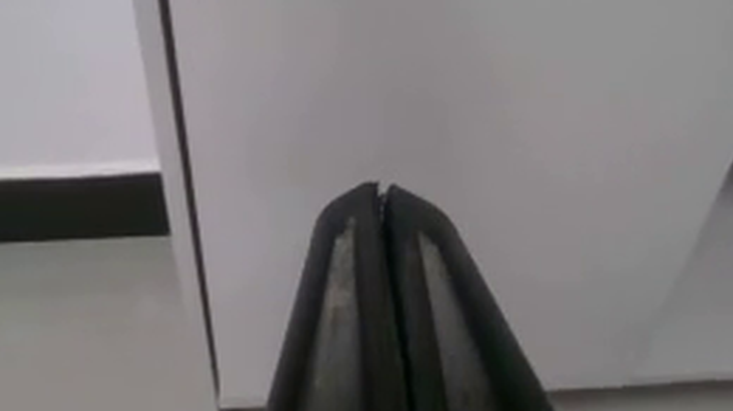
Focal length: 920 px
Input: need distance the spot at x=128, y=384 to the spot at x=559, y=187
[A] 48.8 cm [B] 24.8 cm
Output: [A]
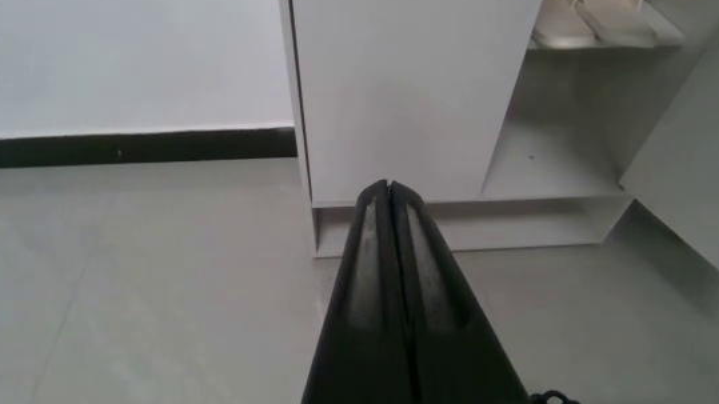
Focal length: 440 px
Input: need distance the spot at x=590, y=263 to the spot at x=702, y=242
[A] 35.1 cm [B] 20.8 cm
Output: [B]
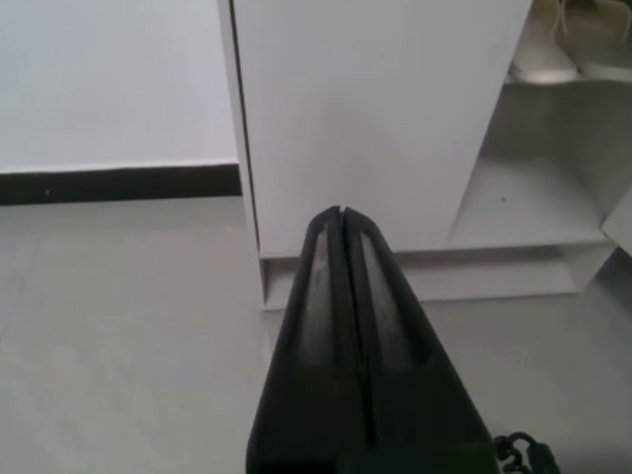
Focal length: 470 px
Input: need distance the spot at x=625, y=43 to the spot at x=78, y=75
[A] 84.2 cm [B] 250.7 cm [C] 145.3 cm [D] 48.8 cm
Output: [A]
